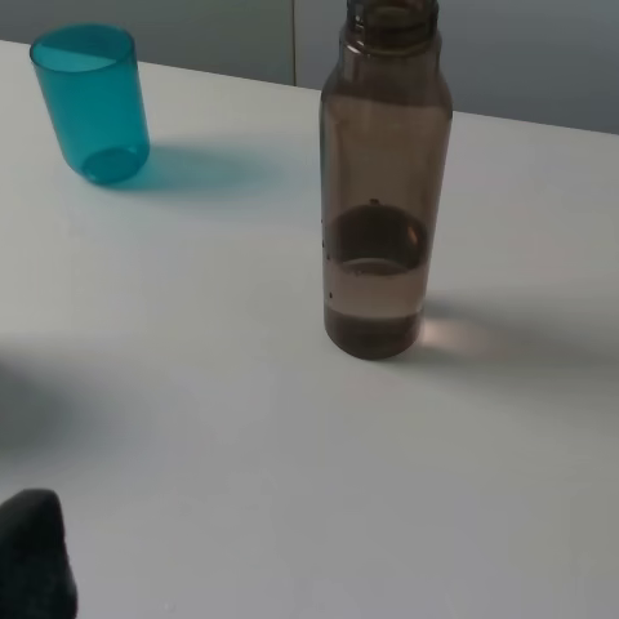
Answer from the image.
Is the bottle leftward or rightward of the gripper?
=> right
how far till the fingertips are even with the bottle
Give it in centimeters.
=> approximately 26.7cm
